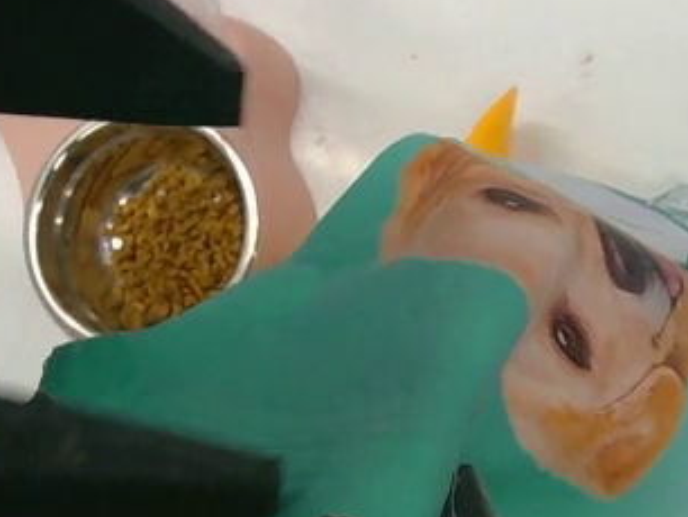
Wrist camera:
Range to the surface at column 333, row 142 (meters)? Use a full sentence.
The z-distance from the camera to the surface at column 333, row 142 is 0.528 meters.

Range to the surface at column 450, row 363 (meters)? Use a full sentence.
The z-distance from the camera to the surface at column 450, row 363 is 0.133 meters.

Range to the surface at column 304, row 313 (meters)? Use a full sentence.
The z-distance from the camera to the surface at column 304, row 313 is 0.175 meters.

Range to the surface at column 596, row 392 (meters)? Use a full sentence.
The z-distance from the camera to the surface at column 596, row 392 is 0.175 meters.

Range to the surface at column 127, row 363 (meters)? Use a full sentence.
The z-distance from the camera to the surface at column 127, row 363 is 0.172 meters.

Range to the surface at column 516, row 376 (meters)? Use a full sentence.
The z-distance from the camera to the surface at column 516, row 376 is 0.154 meters.

